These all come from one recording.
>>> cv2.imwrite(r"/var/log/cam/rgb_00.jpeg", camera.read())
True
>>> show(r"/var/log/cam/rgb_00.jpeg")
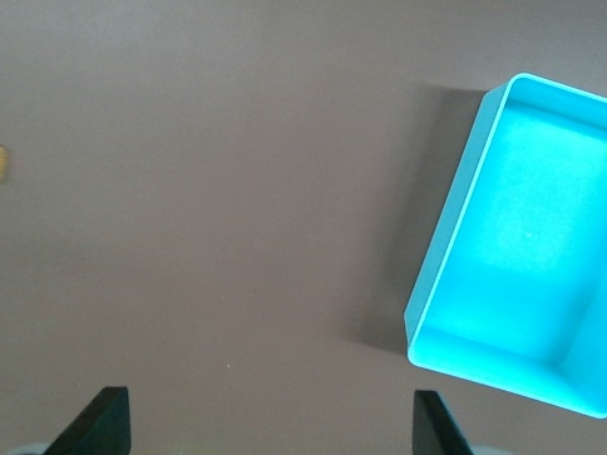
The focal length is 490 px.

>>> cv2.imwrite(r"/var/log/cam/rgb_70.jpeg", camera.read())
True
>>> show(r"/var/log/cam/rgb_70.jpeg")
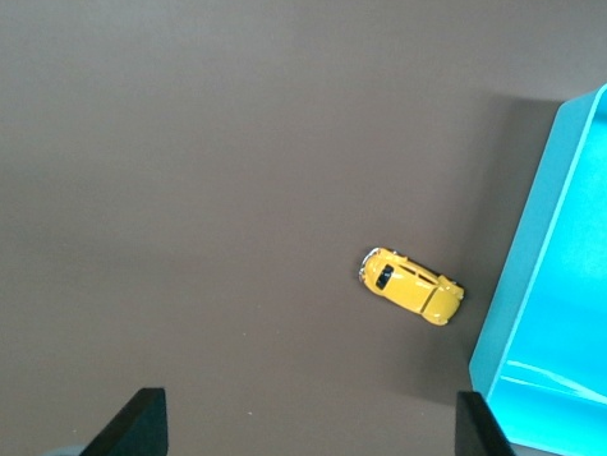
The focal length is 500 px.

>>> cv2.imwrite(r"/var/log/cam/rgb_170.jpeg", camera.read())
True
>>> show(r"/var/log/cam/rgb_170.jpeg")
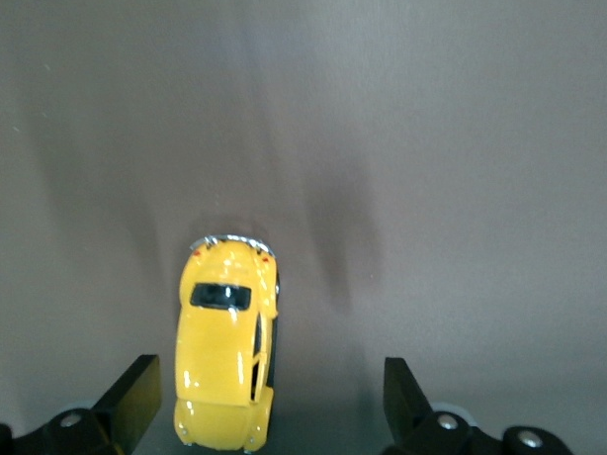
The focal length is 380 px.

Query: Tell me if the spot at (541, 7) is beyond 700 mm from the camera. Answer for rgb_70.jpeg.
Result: no
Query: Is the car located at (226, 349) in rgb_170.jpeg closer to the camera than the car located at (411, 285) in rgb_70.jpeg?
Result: yes
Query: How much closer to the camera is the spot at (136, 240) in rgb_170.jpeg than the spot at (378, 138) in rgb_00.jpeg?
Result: 385 mm
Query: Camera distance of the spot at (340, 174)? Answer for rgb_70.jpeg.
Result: roughly 503 mm
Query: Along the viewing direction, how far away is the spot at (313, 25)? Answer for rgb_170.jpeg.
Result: roughly 177 mm
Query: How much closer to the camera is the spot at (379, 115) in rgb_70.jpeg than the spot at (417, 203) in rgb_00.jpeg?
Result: 108 mm
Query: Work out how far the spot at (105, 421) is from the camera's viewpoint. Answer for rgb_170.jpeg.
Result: roughly 112 mm
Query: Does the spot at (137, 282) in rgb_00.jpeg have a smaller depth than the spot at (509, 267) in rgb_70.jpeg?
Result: no
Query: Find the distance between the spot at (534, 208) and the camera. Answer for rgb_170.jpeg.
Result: roughly 183 mm
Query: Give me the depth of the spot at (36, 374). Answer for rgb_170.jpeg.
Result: roughly 206 mm
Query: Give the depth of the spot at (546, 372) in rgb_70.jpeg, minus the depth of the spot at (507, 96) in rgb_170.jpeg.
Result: 338 mm
